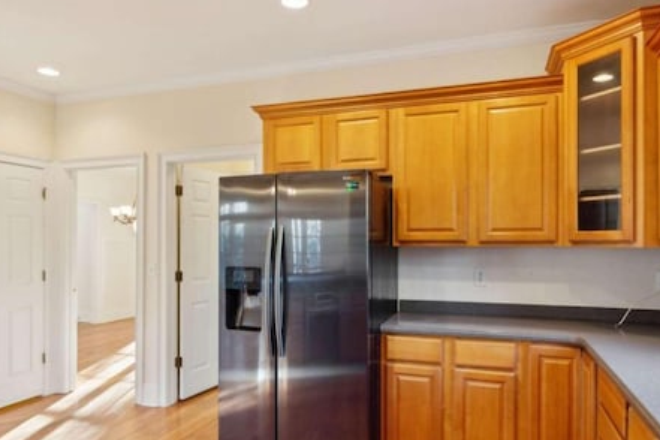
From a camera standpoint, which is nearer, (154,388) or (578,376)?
(578,376)

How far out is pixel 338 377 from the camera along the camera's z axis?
238 centimetres

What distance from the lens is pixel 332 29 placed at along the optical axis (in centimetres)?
288

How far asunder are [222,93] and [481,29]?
6.40 ft

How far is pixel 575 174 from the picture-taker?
92.9 inches

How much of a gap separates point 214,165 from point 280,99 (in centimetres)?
137

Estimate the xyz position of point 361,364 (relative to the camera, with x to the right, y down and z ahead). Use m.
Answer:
(0.17, 0.76, 2.35)

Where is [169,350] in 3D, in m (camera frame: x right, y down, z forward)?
(-1.31, 1.08, 3.73)

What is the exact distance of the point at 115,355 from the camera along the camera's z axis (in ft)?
18.0

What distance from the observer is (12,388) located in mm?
3725

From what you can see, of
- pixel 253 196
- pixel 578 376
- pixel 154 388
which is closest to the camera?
pixel 578 376

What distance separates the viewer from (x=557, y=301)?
8.97 ft

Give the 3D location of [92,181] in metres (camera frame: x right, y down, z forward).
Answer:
(-3.85, -0.60, 7.59)

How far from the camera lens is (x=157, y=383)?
12.2 feet

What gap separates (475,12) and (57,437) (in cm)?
380

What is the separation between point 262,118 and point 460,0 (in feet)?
4.59

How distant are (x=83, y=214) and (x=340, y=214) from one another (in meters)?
6.69

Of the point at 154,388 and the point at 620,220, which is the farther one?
the point at 154,388

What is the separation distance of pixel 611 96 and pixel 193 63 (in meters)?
2.71

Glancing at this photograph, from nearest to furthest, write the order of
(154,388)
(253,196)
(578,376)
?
1. (578,376)
2. (253,196)
3. (154,388)

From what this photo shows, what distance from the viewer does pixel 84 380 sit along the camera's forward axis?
14.5 ft

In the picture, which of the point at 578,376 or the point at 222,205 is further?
the point at 222,205

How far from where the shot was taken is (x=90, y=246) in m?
7.74
